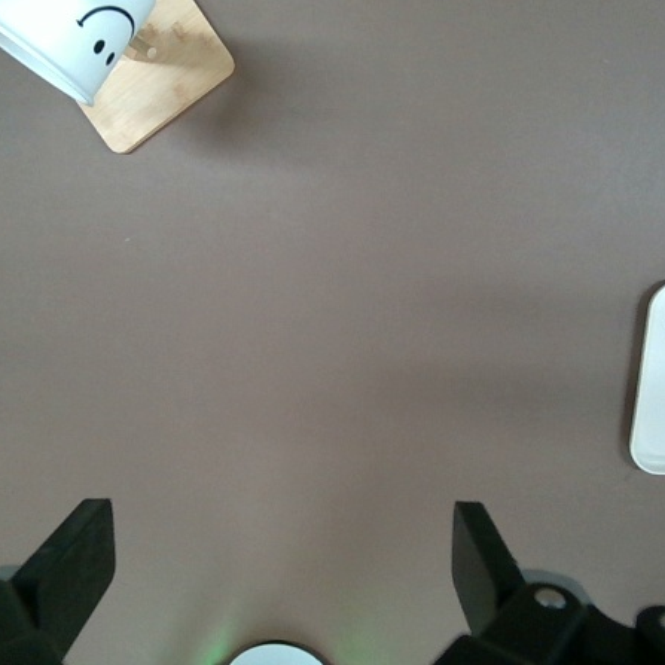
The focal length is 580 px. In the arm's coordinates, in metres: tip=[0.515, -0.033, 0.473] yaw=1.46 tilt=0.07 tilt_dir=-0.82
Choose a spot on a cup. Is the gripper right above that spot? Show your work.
Cup: at (64, 12)
Spot straight below the gripper: (332, 307)
Gap right in the picture ≈ -0.139 m
Gap up in the picture ≈ 0.211 m
Picture right, in the arm's axes = (cos(yaw), sin(yaw)) = (cos(1.46), sin(1.46)) = (0.111, 0.994)
Picture up, in the arm's axes = (-sin(yaw), cos(yaw)) = (-0.994, 0.111)
Move = gap right · picture right + gap up · picture up = -0.139 · (0.111, 0.994) + 0.211 · (-0.994, 0.111) = (-0.225, -0.115) m
Goal = tip + move = (0.515, -0.033) + (-0.225, -0.115) = (0.290, -0.148) m
Distance to move = √((-0.225)² + (-0.115)²) = 0.253 m
Lined up (within 0.02 m)? 0.253 ≥ 0.02, so no
